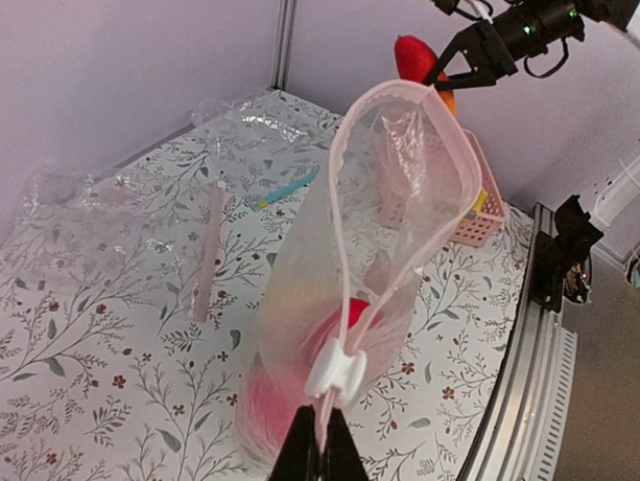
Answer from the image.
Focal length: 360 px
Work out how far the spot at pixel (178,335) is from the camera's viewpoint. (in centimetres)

around 39.8 centimetres

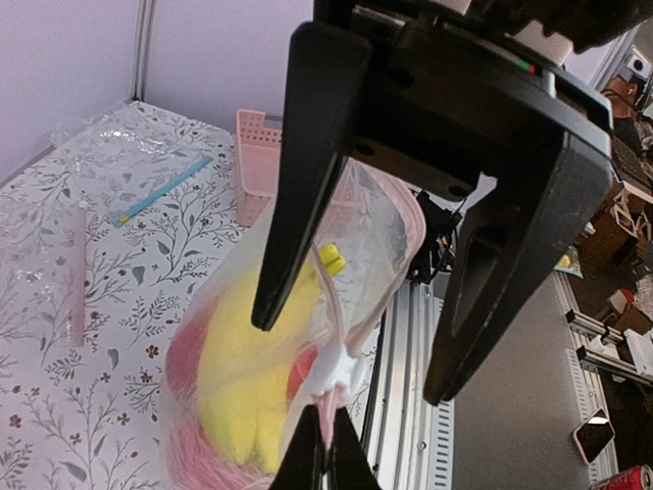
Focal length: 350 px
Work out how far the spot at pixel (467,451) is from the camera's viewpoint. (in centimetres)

around 40.0 centimetres

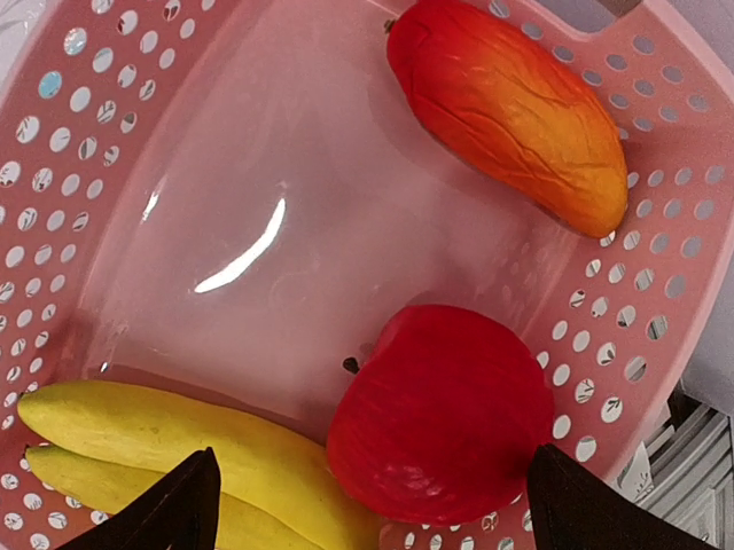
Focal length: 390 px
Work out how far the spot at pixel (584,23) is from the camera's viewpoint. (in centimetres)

around 9.9 centimetres

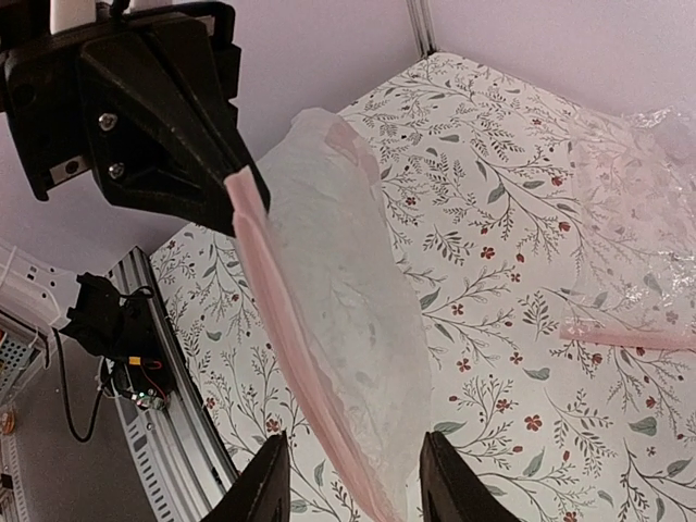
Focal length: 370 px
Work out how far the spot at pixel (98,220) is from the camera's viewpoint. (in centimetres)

around 55.4 centimetres

